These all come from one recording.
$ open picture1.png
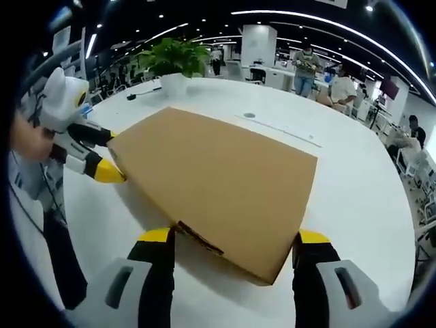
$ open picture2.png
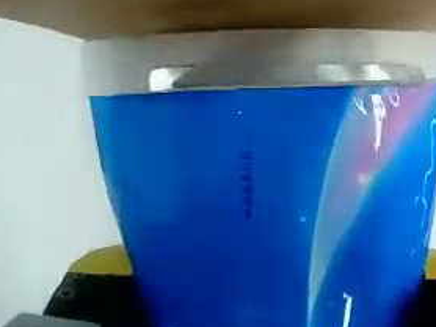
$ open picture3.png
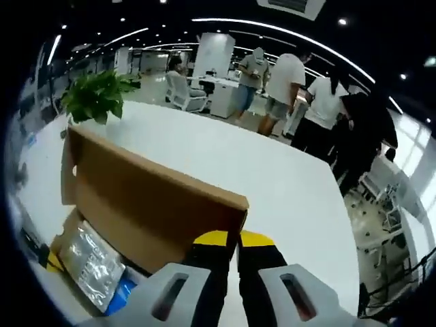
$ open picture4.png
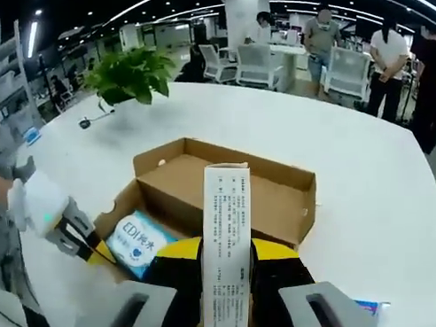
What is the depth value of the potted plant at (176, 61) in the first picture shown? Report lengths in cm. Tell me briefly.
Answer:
Roughly 48.0 centimetres from the viewpoint.
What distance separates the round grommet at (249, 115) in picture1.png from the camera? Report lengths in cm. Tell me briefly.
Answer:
That's 46.6 centimetres.
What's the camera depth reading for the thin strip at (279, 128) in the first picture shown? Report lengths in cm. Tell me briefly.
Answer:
It's about 40.6 centimetres away.
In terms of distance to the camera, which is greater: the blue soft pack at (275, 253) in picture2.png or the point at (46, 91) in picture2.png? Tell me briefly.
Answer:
The point at (46, 91) in picture2.png.
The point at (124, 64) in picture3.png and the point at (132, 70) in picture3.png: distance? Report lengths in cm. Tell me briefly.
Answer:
Somewhere around 52.5 centimetres.
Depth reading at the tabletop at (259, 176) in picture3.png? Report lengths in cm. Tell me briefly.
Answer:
49.8 centimetres, roughly.
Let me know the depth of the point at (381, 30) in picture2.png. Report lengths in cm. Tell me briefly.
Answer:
Depth: 11.2 centimetres.
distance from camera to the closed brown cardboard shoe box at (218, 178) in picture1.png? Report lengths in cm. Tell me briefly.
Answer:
12.9 centimetres or so.
